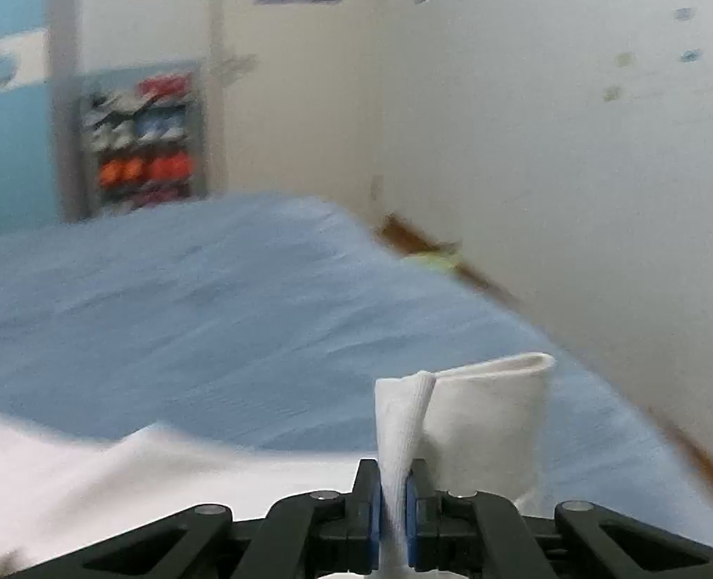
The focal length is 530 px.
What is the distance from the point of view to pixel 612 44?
1420 millimetres

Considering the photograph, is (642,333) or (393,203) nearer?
(642,333)

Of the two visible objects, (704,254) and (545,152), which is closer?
(704,254)

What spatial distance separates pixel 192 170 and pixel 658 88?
252.9cm

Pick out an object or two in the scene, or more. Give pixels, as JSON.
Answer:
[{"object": "white sleeve cuff", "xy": [466, 418]}]

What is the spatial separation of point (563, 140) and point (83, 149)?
2503 millimetres

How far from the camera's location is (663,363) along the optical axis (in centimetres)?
137.5

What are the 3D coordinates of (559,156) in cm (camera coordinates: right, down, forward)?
(71.3, -49.3, 177.7)

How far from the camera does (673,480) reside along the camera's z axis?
284 mm

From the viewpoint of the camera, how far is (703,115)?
1.13 meters

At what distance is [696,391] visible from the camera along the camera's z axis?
1243mm

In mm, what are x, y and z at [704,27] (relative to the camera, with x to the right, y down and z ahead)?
(877, -730, 1059)

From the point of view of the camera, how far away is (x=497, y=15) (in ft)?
6.55

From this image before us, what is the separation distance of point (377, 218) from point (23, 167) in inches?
90.09

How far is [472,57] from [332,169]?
4.767ft

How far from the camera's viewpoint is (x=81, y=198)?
8.803 ft

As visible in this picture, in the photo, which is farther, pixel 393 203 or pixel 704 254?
pixel 393 203

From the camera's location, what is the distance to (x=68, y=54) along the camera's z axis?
2356 mm
